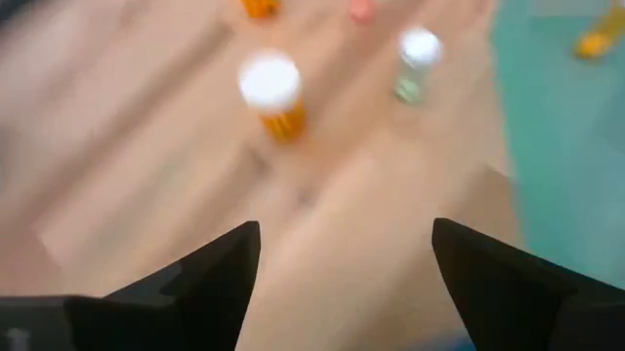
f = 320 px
### What's the camera's distance to the white cap at column 270, row 79 in metres? Return JSON.
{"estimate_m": 0.227}

### how should the end effector move to reach the bottle at column 420, row 43, relative to itself
(in metres) Return JSON. Positive means right and up and forward.
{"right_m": 0.066, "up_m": 0.070, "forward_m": 0.154}

### From the wrist camera view, is the white cap at column 270, row 79 on the gripper's left side? Return JSON.
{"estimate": true}

### Please tell me how far I should go up or down in the end effector's frame to center on the white cap at column 270, row 79. (in metres) Return JSON. Use signs: + is up.
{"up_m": 0.045}

